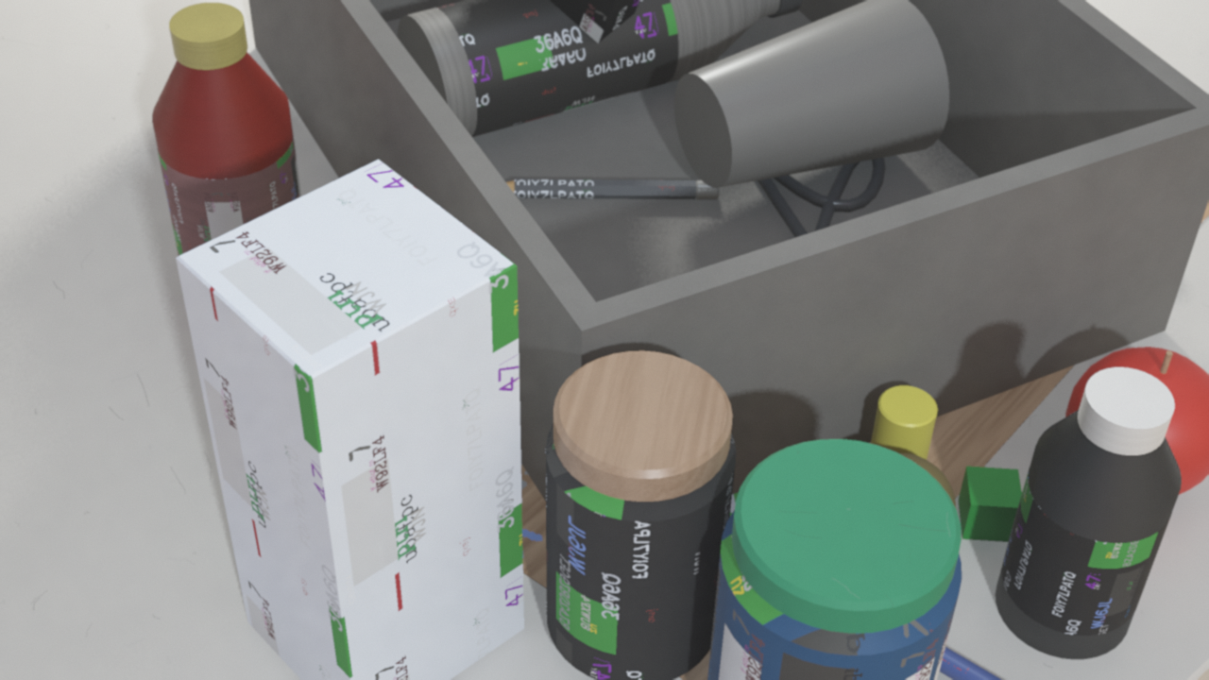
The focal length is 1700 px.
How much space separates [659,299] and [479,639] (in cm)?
14.3

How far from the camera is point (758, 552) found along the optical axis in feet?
1.74

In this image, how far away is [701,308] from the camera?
0.62 m

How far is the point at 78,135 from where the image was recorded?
873 millimetres

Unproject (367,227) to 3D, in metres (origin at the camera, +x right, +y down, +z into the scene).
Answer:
(-0.075, -0.036, 0.536)

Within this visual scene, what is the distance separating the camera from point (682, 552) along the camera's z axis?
57.5cm

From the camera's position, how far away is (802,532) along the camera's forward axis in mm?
535

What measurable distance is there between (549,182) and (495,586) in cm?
27.2

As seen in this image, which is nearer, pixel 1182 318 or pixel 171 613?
pixel 171 613

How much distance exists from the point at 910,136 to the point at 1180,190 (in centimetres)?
14.7

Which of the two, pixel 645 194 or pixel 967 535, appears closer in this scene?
pixel 967 535

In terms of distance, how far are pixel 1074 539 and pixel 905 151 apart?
286 mm

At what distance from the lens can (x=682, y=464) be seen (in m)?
0.55

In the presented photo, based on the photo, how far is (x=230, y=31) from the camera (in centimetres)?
68.5

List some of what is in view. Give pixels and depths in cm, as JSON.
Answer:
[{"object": "pencil", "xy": [613, 189], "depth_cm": 83.2}, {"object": "jar", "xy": [637, 515], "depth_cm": 56.0}]

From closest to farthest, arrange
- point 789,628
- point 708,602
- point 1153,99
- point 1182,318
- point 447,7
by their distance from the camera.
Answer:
1. point 789,628
2. point 708,602
3. point 1153,99
4. point 1182,318
5. point 447,7

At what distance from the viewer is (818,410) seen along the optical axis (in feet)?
2.27

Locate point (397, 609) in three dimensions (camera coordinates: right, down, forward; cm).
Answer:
(-7.1, 9.2, 58.1)
